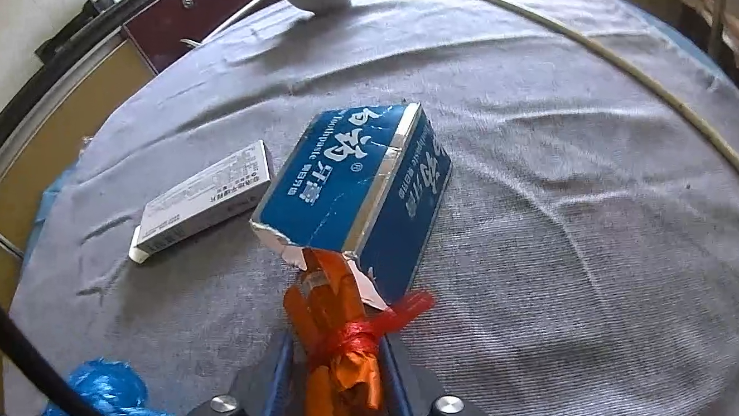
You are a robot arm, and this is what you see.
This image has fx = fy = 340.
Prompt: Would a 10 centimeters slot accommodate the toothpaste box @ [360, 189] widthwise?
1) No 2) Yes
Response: 2

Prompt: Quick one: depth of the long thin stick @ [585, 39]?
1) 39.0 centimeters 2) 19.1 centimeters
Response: 2

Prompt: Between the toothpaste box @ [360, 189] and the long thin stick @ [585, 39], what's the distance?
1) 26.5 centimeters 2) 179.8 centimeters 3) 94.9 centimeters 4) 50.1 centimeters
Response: 1

